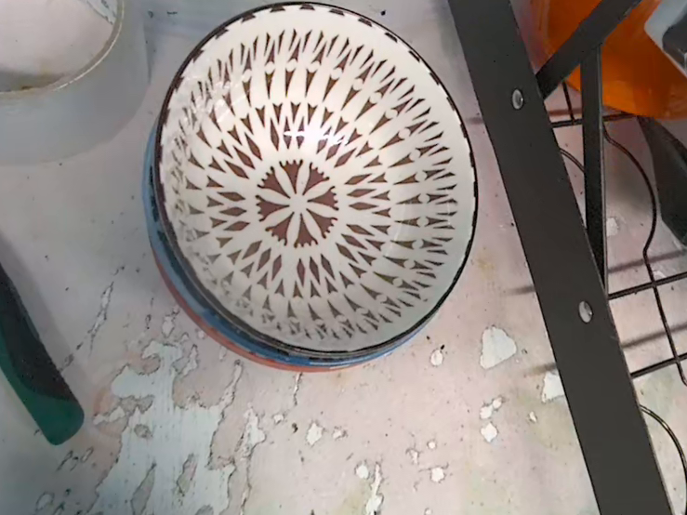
depth to the spot at (48, 168) (mm) = 288
the spot at (575, 229) depth estimate (mm) = 250
the spot at (424, 438) to the spot at (245, 274) depth separation (mm) = 48
